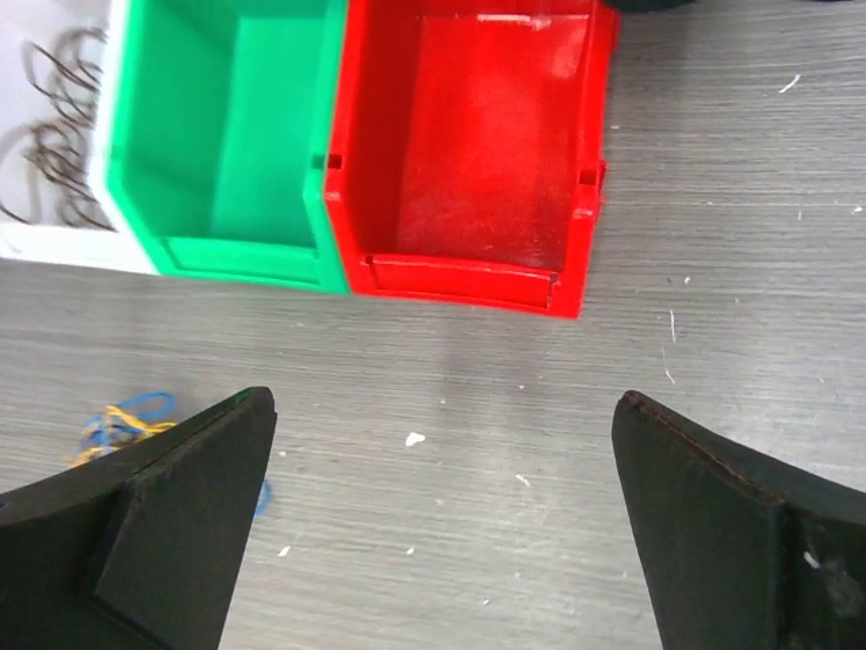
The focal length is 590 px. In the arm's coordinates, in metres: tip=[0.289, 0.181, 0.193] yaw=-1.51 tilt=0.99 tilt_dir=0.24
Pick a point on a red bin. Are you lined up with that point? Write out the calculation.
Red bin: pixel (467, 165)
Going straight down, the gripper lands at: (526, 392)
Error right in the picture ~ -0.030 m
Error up in the picture ~ 0.127 m
Picture right, in the arm's axes = (cos(yaw), sin(yaw)) = (cos(-1.51), sin(-1.51)) = (0.061, -0.998)
Picture up, in the arm's axes = (-sin(yaw), cos(yaw)) = (0.998, 0.061)
Move = error right * picture right + error up * picture up = -0.030 * (0.061, -0.998) + 0.127 * (0.998, 0.061) = (0.125, 0.038) m
Target = tip + move = (0.289, 0.181) + (0.125, 0.038) = (0.414, 0.219) m
Distance to move = sqrt(0.125**2 + 0.038**2) = 0.131 m
Lined up (within 0.02 m)? 0.131 >= 0.02, so no
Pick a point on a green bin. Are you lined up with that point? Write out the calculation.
Green bin: pixel (232, 61)
Going straight down, the gripper lands at: (526, 392)
Error right in the picture ~ -0.179 m
Error up in the picture ~ 0.206 m
Picture right, in the arm's axes = (cos(yaw), sin(yaw)) = (cos(-1.51), sin(-1.51)) = (0.061, -0.998)
Picture up, in the arm's axes = (-sin(yaw), cos(yaw)) = (0.998, 0.061)
Move = error right * picture right + error up * picture up = -0.179 * (0.061, -0.998) + 0.206 * (0.998, 0.061) = (0.195, 0.191) m
Target = tip + move = (0.289, 0.181) + (0.195, 0.191) = (0.484, 0.372) m
Distance to move = sqrt(0.195**2 + 0.191**2) = 0.273 m
Lined up (within 0.02 m)? 0.273 >= 0.02, so no
